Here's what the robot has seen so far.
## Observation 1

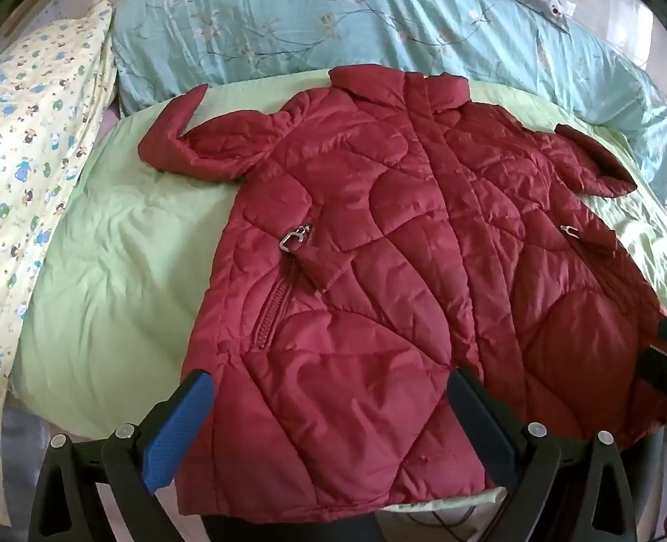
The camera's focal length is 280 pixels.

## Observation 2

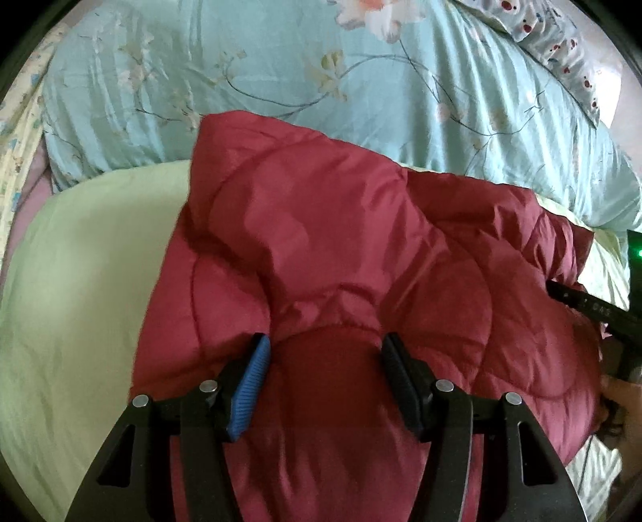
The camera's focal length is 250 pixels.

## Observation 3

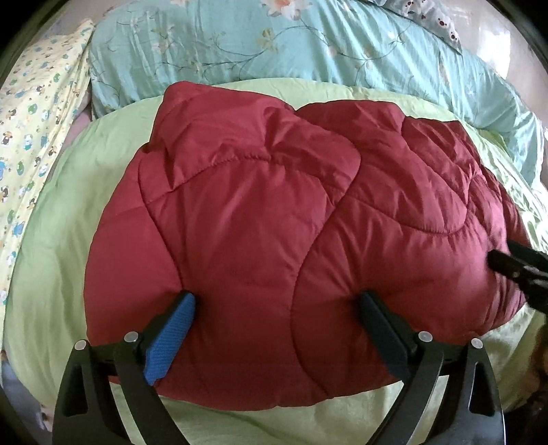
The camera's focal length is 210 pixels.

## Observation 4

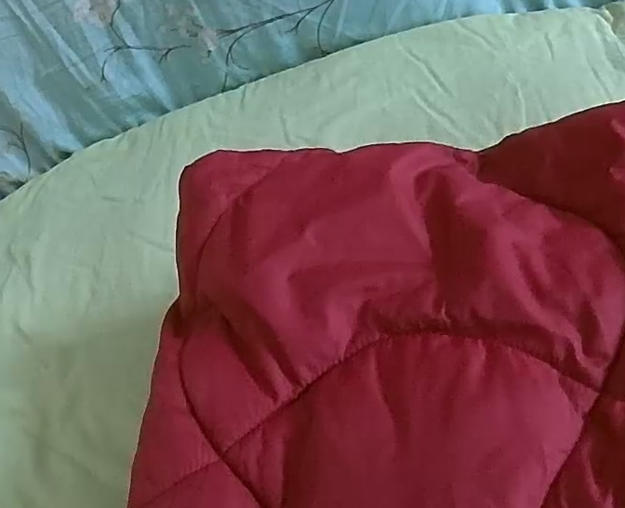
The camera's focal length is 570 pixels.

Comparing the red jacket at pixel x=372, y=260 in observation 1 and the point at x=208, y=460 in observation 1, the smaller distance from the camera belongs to the point at x=208, y=460 in observation 1.
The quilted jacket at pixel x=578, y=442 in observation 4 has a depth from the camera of 16.4 centimetres.
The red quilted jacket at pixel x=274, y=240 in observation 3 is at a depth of 11.6 centimetres.
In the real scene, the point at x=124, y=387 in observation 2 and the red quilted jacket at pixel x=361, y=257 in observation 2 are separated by 16.6 centimetres, point to point.
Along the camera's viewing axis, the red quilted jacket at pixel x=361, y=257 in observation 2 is 12.3 centimetres out.
